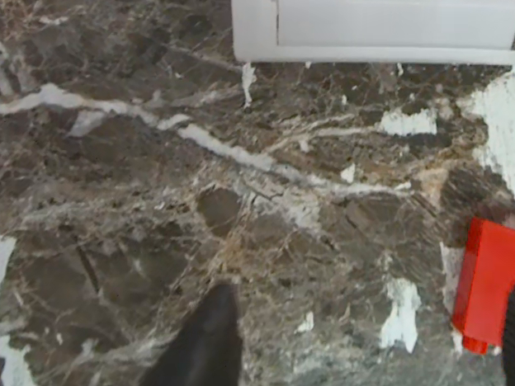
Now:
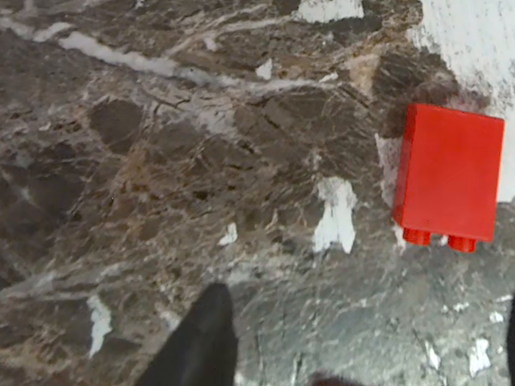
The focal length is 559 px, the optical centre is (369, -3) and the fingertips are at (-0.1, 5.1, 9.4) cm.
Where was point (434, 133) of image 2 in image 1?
[496, 249]
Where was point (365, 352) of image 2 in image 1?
out of view
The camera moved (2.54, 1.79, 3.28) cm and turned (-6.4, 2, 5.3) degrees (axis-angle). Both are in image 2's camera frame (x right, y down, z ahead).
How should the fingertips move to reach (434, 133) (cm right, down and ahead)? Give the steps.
Same point in image 1: (496, 249)
Lens distortion: small
With the camera's turn undone = (496, 249) rotated by (6.4, -2, -5.3) degrees = (490, 165)
Disparity in x = 490 − 434 = 56 px
Pixels from centre = 490 − 369 = 121 px
Depth = (focal length × move right − pixels from centre × move ahead) / disparity = (559 × 2.54 − 121 × 3.28) / 56 = (1419.86 − 396.88) / 56 = 1022.98 / 56 = 18.3 cm
Right of the camera ≈ 2.1 cm
Down from the camera ≈ 4.1 cm
Offset = (right, down, depth) − fingertips = (2.1, 4.1, 18.3) − (-0.1, 5.1, 9.4) = (2.2, -1.0, 8.9) cm
If I closed now, would that point be between the fingertips? no
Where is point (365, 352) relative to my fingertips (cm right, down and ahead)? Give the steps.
Same point in image 1: out of view, so can't triangulate
Estimated depth ≈ 18.7 cm
Right of the camera ≈ -0.1 cm
Down from the camera ≈ 11.1 cm
Offset = (right, down, depth) − fingertips = (-0.1, 11.1, 18.7) − (-0.1, 5.1, 9.4) = (0.0, 6.0, 9.3) cm
If I closed now, would that point be between the fingertips? no
